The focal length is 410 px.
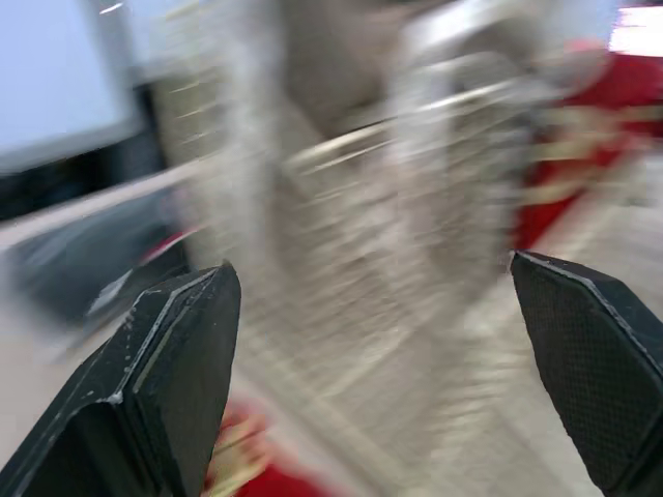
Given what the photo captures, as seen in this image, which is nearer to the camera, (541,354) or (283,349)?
(541,354)

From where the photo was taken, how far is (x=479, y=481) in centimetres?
21.1

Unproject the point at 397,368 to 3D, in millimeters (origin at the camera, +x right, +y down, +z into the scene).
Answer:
(42, 81, 275)

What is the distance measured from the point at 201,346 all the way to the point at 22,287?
0.348 metres

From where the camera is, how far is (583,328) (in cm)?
7.1

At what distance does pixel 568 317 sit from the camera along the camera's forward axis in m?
0.076

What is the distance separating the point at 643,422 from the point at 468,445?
19.1 centimetres

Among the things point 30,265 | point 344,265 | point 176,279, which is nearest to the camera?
point 176,279

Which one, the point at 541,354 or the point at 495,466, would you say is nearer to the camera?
the point at 541,354

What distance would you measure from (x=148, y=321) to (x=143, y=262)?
0.301 metres

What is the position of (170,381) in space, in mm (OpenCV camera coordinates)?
(-25, 20, 61)

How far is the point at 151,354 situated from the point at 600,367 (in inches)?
2.83

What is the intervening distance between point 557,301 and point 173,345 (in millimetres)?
71

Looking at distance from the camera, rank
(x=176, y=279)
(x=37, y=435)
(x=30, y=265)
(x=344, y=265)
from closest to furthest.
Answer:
(x=37, y=435), (x=176, y=279), (x=344, y=265), (x=30, y=265)

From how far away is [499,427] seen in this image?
0.771 ft

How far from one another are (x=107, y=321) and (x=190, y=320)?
10.55 inches

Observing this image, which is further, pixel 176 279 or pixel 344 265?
pixel 344 265

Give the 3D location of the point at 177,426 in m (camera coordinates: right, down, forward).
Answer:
(-0.024, 0.028, 0.062)

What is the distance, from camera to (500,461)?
22.0 cm

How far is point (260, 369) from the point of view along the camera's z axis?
0.268 metres

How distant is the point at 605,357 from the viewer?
0.066 metres

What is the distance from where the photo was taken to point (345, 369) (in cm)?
26.9

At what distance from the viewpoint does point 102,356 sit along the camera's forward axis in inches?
2.42
